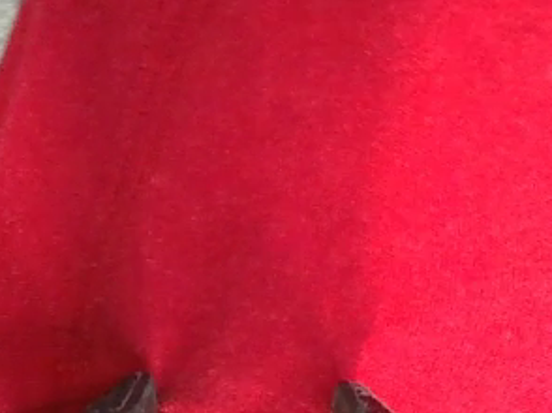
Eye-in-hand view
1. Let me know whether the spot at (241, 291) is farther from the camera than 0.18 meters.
No
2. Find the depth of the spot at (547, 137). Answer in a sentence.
The distance between the lens and the spot at (547, 137) is 0.136 meters.
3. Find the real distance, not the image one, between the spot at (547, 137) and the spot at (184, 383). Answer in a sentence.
The straight-line distance between the spot at (547, 137) and the spot at (184, 383) is 0.083 meters.
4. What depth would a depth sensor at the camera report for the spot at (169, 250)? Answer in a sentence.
The range from the camera to the spot at (169, 250) is 0.133 meters.
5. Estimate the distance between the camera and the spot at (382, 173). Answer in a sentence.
Judging by eye, the spot at (382, 173) is 0.134 meters from the camera.
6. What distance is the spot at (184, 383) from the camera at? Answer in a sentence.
From where the picture was taken, the spot at (184, 383) is about 0.144 meters away.
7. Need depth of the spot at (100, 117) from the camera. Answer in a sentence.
The camera sees the spot at (100, 117) at a depth of 0.122 meters.
